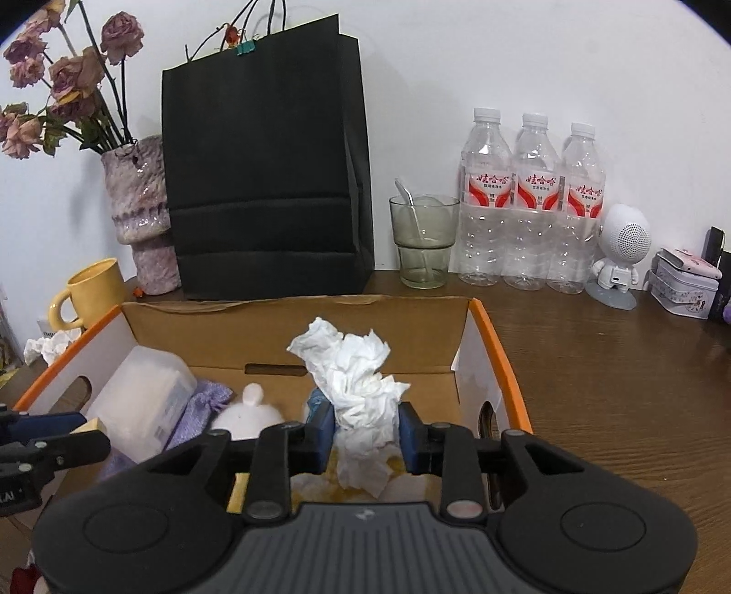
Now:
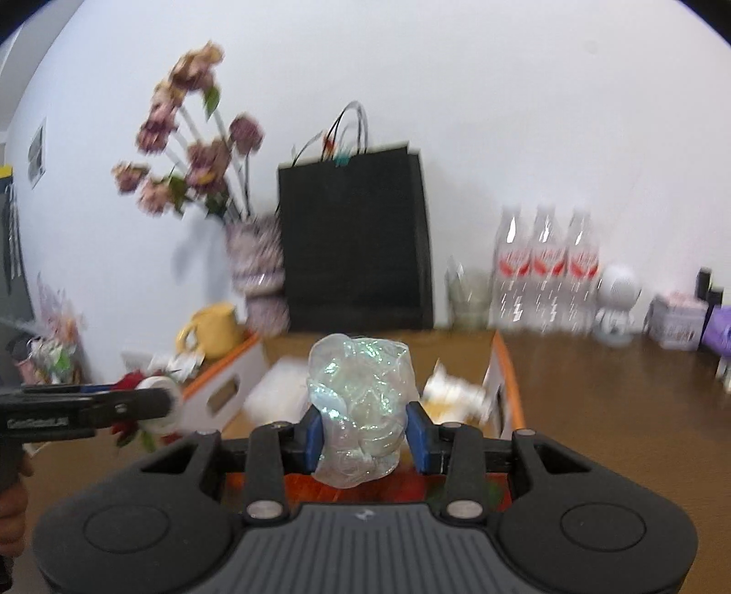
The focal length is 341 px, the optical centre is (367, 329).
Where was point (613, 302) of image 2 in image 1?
[619, 252]
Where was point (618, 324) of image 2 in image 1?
[621, 280]
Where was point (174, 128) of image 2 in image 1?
[42, 48]
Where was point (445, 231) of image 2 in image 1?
[391, 144]
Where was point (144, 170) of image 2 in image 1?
[20, 110]
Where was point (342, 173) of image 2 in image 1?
[246, 66]
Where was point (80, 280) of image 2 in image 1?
out of view
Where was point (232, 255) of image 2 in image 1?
[111, 193]
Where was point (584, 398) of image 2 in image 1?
[599, 394]
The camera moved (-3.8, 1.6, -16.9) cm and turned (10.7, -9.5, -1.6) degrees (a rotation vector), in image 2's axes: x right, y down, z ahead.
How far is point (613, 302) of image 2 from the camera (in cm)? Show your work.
In image 1: (619, 252)
Lens distortion: too large to triangulate
Depth: about 46.6 cm
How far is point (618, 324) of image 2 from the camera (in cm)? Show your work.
In image 1: (621, 280)
Lens distortion: too large to triangulate
Depth: about 48.1 cm
